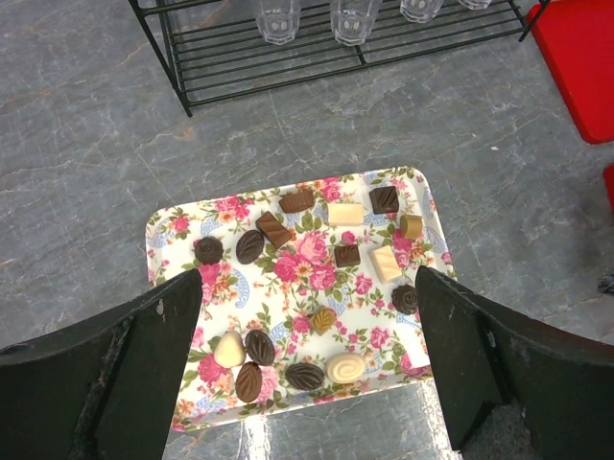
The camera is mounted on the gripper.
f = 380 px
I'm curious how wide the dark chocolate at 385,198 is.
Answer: 27 mm
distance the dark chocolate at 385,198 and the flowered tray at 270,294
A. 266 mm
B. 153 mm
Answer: B. 153 mm
